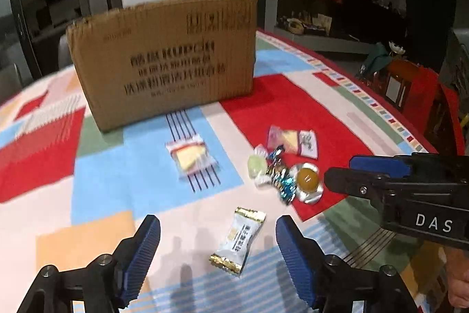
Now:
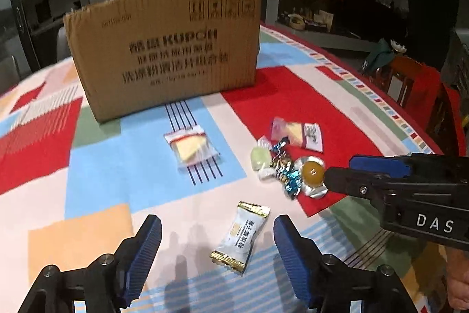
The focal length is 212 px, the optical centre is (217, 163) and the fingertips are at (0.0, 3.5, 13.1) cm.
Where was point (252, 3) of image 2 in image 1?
[248, 15]
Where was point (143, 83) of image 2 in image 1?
[144, 95]
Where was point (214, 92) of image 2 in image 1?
[213, 101]
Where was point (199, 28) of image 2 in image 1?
[197, 41]
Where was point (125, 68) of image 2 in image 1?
[126, 80]
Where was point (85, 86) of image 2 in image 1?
[89, 98]
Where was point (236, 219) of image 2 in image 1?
[233, 225]
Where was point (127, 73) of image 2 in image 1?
[129, 85]
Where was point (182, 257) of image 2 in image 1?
[184, 261]
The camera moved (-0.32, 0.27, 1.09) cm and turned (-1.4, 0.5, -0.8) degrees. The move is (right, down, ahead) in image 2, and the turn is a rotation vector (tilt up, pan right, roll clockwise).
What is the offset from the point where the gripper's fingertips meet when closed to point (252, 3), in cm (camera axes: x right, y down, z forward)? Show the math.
In image 1: (248, 15)
Lens distortion: too large to triangulate
Depth by eye ≈ 19.8 cm
Right of the camera ≈ 4.2 cm
Down from the camera ≈ -19.2 cm
Offset = (right, down, depth) - fingertips = (4.2, -19.2, 19.8) - (0.0, 3.5, 13.1) = (4.2, -22.7, 6.7) cm
Between the fingers? no
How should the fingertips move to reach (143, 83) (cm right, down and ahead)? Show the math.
In image 1: (144, 95)
Lens distortion: too large to triangulate
Depth by eye ≈ 23.4 cm
Right of the camera ≈ -9.0 cm
Down from the camera ≈ -9.8 cm
Offset = (right, down, depth) - fingertips = (-9.0, -9.8, 23.4) - (0.0, 3.5, 13.1) = (-9.0, -13.3, 10.3) cm
Between the fingers? no
